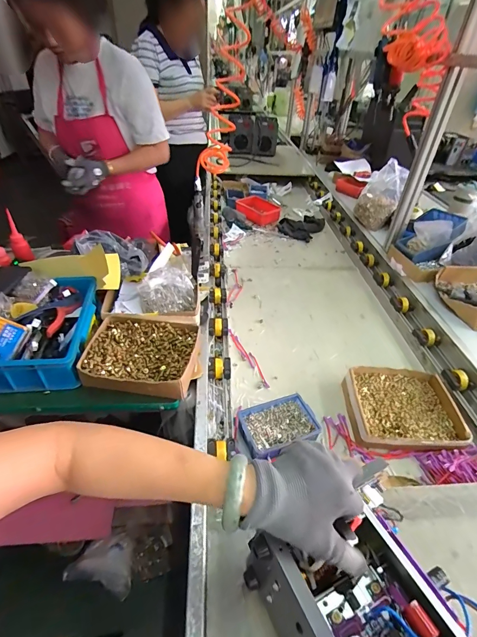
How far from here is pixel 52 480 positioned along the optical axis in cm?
30.4

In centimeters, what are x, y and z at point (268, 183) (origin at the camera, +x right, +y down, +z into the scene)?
(16.5, -75.2, 185.0)

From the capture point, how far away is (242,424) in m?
0.65

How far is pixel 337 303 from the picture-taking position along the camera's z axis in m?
1.04

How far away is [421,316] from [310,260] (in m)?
0.47

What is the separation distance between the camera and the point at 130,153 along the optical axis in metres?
1.15

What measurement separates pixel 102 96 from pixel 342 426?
1177 mm

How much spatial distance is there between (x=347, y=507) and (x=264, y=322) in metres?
0.67

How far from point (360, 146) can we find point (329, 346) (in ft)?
4.83

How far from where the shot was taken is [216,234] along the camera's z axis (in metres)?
1.32

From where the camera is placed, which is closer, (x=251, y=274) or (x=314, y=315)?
(x=314, y=315)

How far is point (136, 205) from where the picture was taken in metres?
1.32

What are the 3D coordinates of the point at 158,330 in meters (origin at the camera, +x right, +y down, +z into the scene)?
(-0.177, 0.026, 0.730)

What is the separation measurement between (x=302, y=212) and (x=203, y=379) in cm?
120.7

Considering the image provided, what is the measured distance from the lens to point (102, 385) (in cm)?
63.9

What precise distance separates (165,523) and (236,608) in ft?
2.36

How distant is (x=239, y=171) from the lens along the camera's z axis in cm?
200.0

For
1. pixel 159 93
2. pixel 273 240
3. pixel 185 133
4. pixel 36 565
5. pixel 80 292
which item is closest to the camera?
pixel 80 292

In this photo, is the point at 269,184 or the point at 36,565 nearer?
the point at 36,565

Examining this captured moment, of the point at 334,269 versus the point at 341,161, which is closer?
the point at 334,269

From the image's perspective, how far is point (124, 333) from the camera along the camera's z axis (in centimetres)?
72.0

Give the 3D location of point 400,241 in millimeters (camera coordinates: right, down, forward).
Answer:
(542, -258, 1107)

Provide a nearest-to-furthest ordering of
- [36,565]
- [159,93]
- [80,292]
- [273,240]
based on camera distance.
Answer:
[80,292] < [36,565] < [273,240] < [159,93]
